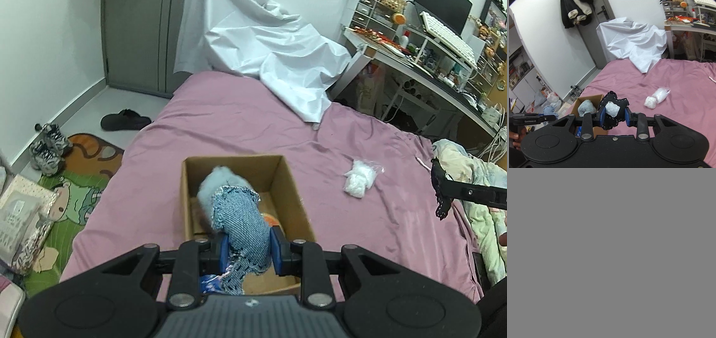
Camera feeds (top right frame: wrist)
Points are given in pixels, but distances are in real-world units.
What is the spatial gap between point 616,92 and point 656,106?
227 mm

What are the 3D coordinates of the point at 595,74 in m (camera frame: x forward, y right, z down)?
(1.826, -0.383, -0.206)

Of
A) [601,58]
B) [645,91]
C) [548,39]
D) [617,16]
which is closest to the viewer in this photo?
[645,91]

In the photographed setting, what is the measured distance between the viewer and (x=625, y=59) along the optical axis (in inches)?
30.20

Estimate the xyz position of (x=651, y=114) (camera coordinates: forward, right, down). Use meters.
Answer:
(0.353, 0.142, 0.114)

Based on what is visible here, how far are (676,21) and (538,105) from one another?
104.90 inches

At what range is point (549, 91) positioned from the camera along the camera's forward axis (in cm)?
145.4

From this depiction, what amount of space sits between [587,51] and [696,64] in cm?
174.0

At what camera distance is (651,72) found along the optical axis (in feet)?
1.76

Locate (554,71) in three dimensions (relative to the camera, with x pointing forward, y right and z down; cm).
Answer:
(128.3, -94.4, -22.0)

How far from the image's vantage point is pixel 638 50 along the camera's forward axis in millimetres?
750

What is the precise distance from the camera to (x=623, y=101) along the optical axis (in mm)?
136

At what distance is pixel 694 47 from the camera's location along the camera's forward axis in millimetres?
624

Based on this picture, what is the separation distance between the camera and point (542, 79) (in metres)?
1.32

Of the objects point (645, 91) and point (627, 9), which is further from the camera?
point (627, 9)

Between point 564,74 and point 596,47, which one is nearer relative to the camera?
point 564,74

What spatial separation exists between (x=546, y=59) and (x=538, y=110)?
4.056ft

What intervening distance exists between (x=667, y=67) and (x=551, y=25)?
5.354 feet

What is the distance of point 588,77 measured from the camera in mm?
1815

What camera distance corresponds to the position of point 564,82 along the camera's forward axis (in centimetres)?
145.1

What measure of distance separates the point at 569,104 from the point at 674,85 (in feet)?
4.60

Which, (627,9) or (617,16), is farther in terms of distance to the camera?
(617,16)

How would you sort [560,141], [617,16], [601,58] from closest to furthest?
[560,141]
[617,16]
[601,58]
